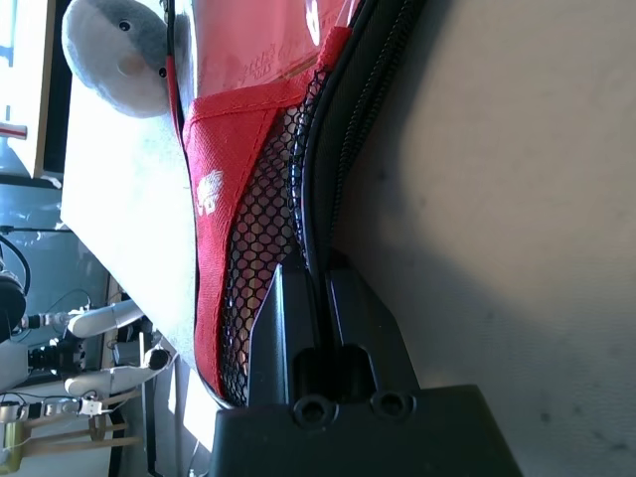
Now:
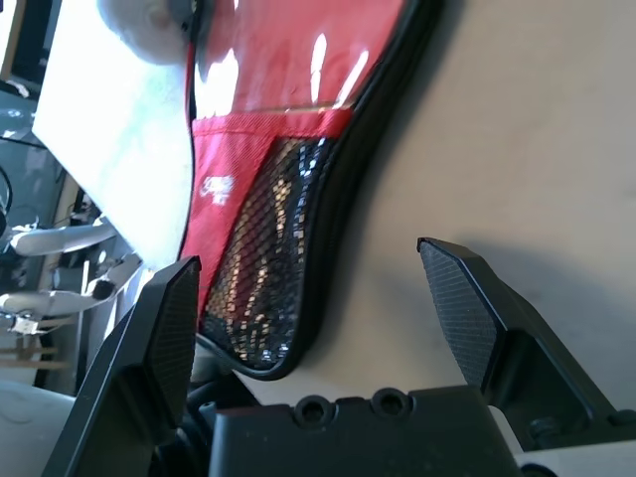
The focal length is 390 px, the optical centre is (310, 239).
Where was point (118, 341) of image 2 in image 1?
on the gripper
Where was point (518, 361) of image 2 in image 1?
on the gripper
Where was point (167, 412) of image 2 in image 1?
on the gripper
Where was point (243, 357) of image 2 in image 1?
hidden
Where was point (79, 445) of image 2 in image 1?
on the gripper
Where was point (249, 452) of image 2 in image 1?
on the gripper
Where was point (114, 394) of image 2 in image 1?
on the gripper
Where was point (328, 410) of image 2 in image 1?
on the gripper
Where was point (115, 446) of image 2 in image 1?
on the gripper
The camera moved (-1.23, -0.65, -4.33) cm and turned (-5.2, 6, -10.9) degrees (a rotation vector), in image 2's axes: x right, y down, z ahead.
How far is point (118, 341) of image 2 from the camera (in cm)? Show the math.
In image 1: it moves with the camera, so can't triangulate
Depth ~ 8.6 cm
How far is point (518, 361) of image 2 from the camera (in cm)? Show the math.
In image 1: it moves with the camera, so can't triangulate
Depth ~ 8.4 cm
